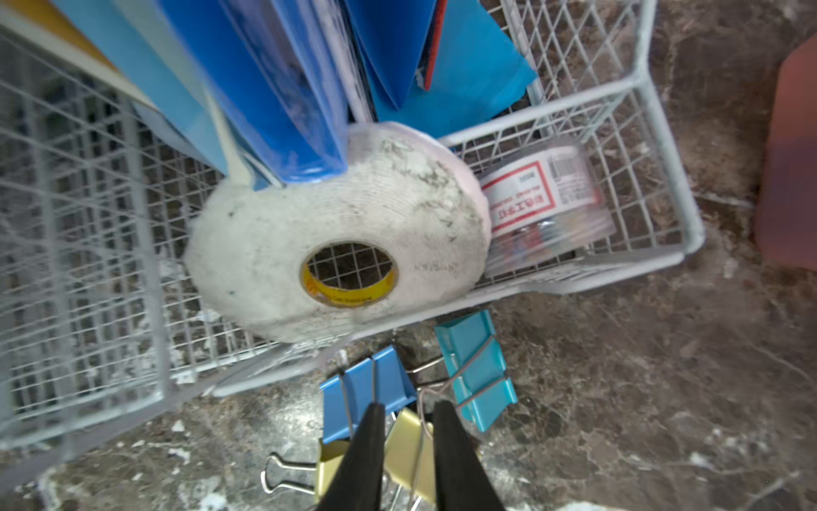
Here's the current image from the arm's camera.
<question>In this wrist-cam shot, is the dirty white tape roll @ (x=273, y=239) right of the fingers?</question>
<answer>No</answer>
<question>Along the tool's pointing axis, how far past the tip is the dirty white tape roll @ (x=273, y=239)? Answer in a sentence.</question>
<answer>The forward distance from the fingertips along the tool axis to the dirty white tape roll @ (x=273, y=239) is 34 mm.</answer>
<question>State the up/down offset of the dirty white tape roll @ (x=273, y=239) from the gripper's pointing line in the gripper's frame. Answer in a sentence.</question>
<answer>In the end effector frame, the vertical misalignment between the approach axis and the dirty white tape roll @ (x=273, y=239) is 46 mm up.</answer>
